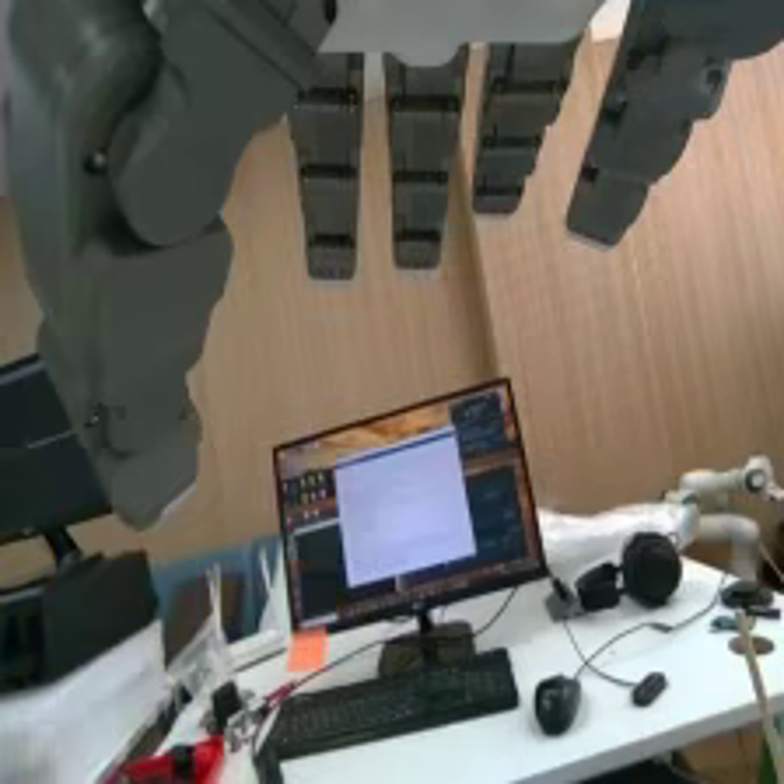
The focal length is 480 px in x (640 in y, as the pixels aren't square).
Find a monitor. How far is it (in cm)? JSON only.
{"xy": [407, 509], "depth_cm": 99.8}
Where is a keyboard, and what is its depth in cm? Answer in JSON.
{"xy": [393, 705], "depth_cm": 80.6}
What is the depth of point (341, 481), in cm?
102.5
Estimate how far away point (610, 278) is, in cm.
252.6
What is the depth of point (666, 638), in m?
0.81
